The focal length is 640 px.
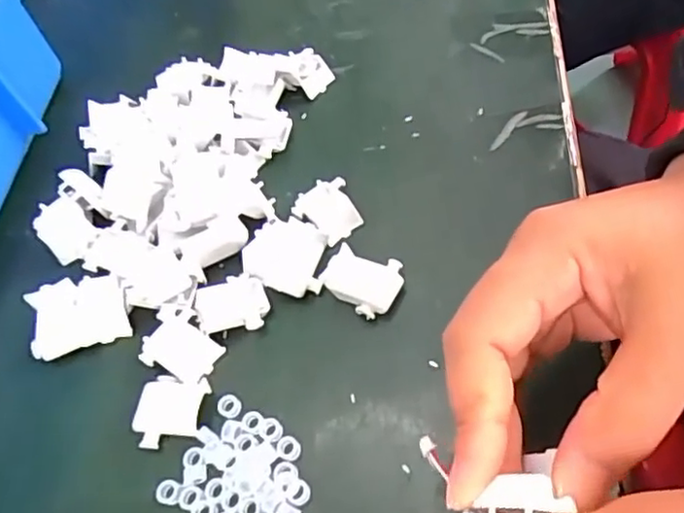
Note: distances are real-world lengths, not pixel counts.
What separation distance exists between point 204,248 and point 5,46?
157 millimetres

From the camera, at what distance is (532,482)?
174mm

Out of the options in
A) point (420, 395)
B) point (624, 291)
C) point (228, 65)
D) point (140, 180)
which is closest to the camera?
point (624, 291)

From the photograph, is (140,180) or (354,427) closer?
(354,427)

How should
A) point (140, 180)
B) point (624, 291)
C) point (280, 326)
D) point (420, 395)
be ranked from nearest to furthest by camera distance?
point (624, 291) < point (420, 395) < point (280, 326) < point (140, 180)

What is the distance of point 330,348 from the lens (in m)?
0.297

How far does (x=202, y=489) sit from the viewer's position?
278 mm

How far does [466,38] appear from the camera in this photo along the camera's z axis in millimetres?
375

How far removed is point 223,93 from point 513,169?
17.7 centimetres

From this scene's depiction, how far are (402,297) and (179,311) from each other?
4.15 inches

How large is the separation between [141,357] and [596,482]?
211 millimetres

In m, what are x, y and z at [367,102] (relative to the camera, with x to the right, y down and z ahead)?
(0.016, -0.091, 0.370)

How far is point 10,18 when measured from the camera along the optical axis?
37.1cm

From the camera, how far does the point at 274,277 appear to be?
316mm

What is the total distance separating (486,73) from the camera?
0.358 m

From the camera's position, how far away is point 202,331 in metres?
0.309

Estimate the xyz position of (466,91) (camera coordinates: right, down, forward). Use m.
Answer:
(0.073, -0.095, 0.356)

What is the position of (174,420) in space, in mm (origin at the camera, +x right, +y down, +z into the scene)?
(-69, 68, 295)

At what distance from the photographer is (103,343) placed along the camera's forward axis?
0.326 m

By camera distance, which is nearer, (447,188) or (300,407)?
(300,407)

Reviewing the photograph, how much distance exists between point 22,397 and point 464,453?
0.743 feet

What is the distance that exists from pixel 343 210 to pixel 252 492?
13.2 centimetres

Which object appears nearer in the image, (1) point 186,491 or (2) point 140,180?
(1) point 186,491
